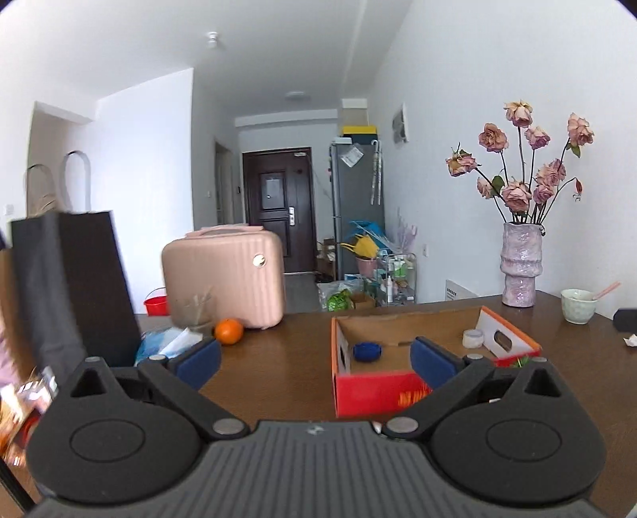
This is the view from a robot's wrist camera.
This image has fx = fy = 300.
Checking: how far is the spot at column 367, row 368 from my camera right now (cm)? I'd estimate 50.0 cm.
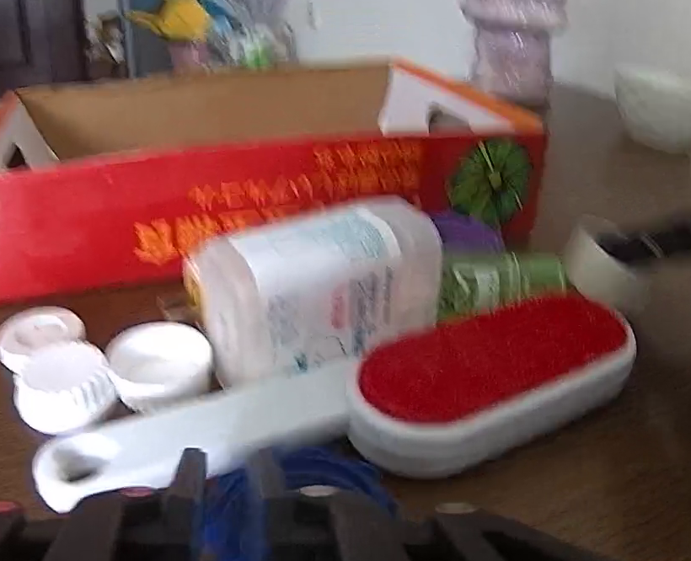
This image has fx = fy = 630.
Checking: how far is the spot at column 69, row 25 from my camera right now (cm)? I'd estimate 409.5 cm.
